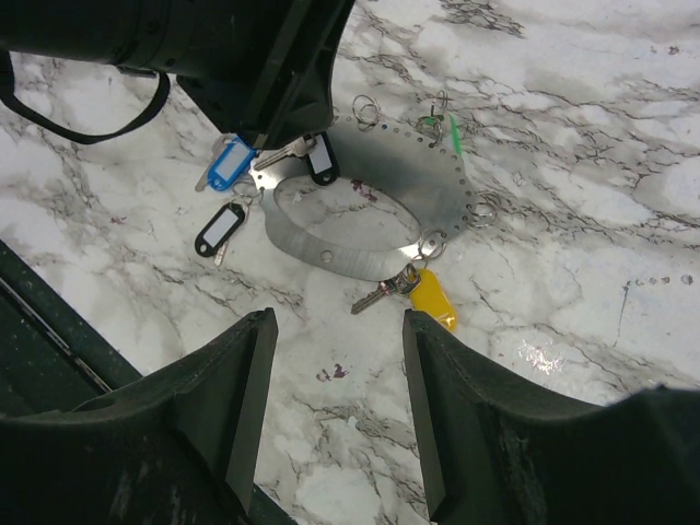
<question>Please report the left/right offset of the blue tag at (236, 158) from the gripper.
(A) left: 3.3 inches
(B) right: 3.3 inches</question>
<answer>(A)</answer>
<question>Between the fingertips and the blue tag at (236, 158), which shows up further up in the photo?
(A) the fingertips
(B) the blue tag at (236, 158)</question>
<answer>(B)</answer>
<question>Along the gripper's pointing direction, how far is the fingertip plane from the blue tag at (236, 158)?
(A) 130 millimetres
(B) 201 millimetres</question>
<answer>(B)</answer>
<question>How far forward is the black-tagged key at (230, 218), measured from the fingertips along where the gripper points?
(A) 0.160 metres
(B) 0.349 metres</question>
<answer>(A)</answer>
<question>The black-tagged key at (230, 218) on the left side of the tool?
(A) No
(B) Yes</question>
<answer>(B)</answer>
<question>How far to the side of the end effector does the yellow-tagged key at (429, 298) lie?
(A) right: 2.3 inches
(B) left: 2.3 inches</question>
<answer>(A)</answer>
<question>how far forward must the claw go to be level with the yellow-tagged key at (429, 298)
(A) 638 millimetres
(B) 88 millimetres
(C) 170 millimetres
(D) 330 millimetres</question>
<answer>(B)</answer>
